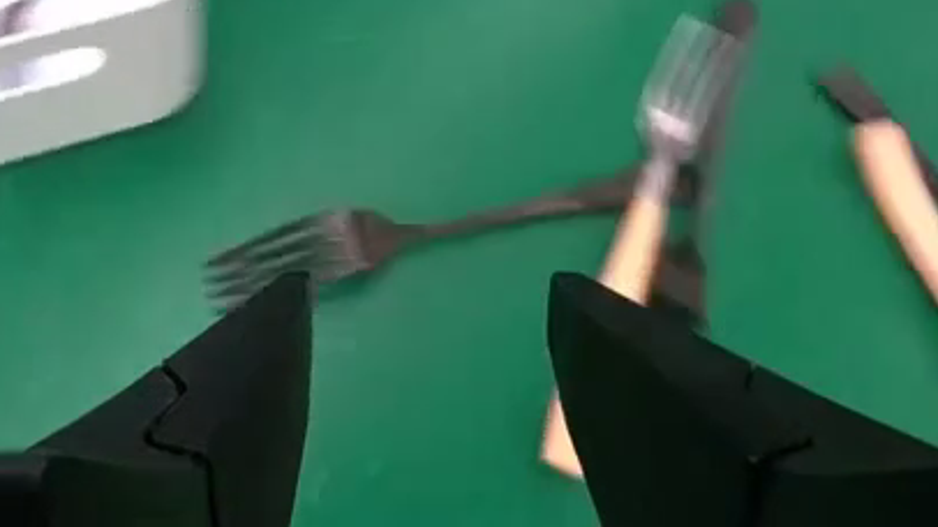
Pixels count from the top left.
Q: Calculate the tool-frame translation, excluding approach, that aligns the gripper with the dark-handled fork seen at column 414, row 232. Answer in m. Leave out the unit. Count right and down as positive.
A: 0.01, 0.06
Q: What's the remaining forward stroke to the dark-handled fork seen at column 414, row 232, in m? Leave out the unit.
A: 0.17
